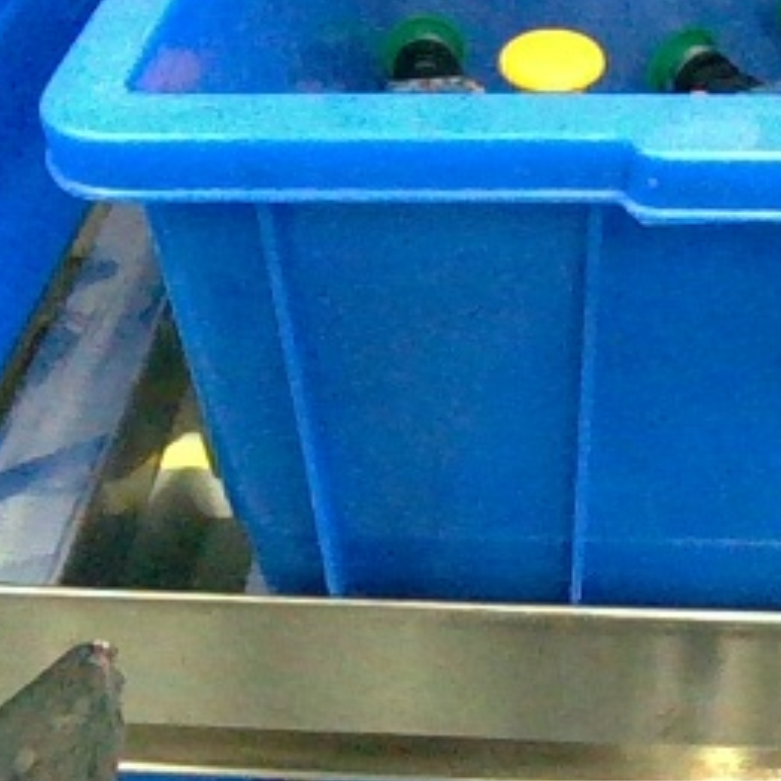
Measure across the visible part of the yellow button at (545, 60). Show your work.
Real size ≈ 4.4 cm
Edges: (500, 60), (603, 60)
Size in pixels = 603 - 500 = 103 px
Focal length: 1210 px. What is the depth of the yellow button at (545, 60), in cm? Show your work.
Distance = focal length · real size / size in pixels = 1210 · 4.4 / 103 = 51.7 cm
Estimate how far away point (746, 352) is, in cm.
26.0
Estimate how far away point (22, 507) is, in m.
0.357
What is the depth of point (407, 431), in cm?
28.7
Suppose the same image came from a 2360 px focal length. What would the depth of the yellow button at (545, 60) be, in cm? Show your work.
Distance = focal length · real size / size in pixels = 2360 · 4.4 / 103 = 100.8 cm
